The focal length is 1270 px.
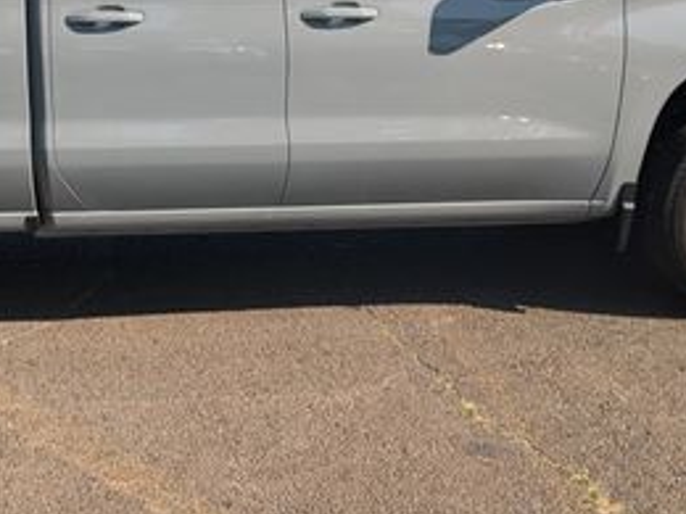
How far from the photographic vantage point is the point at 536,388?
4.59 meters

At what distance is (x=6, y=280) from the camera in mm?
5629

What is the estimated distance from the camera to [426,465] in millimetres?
3988

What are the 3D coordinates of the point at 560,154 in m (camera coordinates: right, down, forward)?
(0.82, -0.40, 4.96)

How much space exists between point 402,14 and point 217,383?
1.50m

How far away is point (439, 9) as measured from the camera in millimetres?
4703

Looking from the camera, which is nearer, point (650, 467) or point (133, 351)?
point (650, 467)

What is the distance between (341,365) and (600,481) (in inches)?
44.4

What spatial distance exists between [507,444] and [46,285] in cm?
234

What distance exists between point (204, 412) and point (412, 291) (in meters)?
1.56

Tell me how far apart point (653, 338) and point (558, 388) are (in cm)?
68

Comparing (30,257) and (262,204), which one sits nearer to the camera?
(262,204)

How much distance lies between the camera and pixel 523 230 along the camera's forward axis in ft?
21.4

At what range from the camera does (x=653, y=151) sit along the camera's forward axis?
5246 millimetres

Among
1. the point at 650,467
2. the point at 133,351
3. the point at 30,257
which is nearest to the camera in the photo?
the point at 650,467

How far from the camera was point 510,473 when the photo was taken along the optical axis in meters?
3.97

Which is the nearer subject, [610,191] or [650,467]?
[650,467]

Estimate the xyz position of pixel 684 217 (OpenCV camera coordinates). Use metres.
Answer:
(1.30, -0.16, 5.13)

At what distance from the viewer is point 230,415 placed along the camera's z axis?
429 centimetres

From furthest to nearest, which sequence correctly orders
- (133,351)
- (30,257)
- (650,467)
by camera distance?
1. (30,257)
2. (133,351)
3. (650,467)

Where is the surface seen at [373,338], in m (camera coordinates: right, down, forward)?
(0.11, 0.31, 5.02)

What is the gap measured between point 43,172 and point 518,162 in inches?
70.6

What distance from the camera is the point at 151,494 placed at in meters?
3.74
